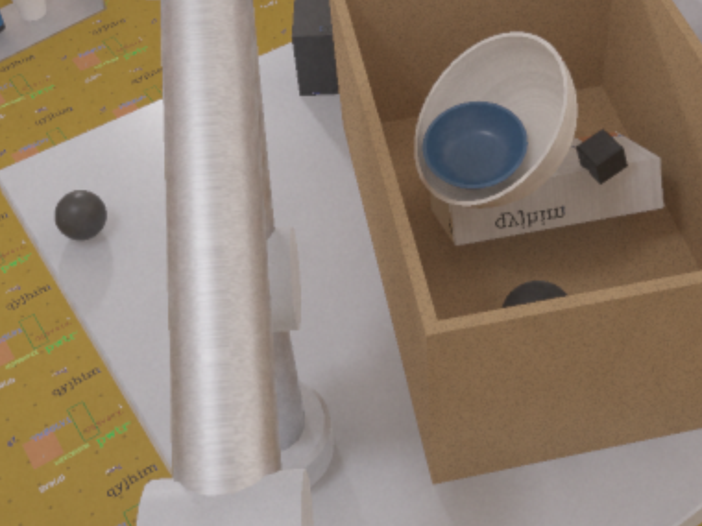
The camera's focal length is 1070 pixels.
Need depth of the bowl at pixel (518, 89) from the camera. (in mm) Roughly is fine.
Somewhere near 824 mm.

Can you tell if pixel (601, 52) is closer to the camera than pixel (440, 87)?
no

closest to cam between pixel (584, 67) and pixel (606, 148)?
Pixel (606, 148) is in front.

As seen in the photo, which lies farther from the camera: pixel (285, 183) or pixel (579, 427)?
Pixel (285, 183).

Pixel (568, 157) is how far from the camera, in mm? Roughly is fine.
I'd say 861 mm.

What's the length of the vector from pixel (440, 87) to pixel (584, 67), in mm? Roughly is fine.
They're about 223 mm apart.

